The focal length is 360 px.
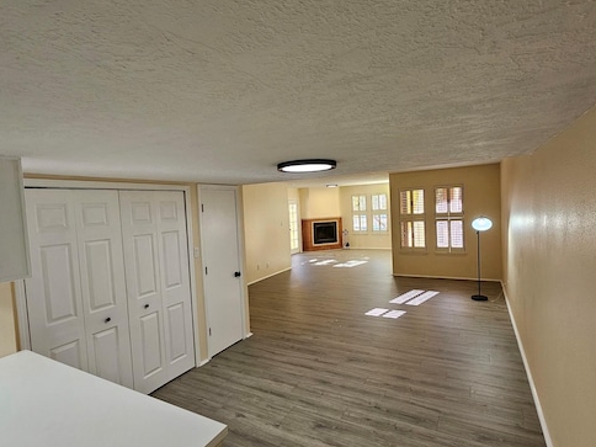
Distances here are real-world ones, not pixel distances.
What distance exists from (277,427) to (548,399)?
1.85 meters

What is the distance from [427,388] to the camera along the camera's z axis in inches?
122

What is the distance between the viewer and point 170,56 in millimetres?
712

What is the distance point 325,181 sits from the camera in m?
8.93

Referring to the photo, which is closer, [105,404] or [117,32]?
[117,32]

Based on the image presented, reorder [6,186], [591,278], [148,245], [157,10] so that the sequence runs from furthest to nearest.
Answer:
[148,245]
[6,186]
[591,278]
[157,10]

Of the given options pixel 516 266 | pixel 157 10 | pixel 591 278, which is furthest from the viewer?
pixel 516 266

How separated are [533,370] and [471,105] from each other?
269cm

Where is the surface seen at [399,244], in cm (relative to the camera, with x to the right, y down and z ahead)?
(220, 46, 778)

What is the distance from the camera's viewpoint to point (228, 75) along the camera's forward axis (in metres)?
0.83

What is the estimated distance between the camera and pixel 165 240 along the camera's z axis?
3.45 metres

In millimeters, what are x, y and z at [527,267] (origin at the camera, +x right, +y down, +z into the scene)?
(2070, 404, 3249)

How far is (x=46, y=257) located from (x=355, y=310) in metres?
4.09

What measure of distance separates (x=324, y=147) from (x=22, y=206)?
159cm

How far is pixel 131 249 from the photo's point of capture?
3111mm

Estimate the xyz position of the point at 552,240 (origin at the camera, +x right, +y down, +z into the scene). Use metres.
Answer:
(1.51, 0.10, 2.14)

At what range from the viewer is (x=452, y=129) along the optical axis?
165 cm

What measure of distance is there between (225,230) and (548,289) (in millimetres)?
3168

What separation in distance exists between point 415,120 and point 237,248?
336 centimetres

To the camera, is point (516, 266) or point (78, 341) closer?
point (78, 341)

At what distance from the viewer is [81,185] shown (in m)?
2.73

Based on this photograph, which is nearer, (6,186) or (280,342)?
(6,186)

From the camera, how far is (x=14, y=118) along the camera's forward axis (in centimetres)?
110
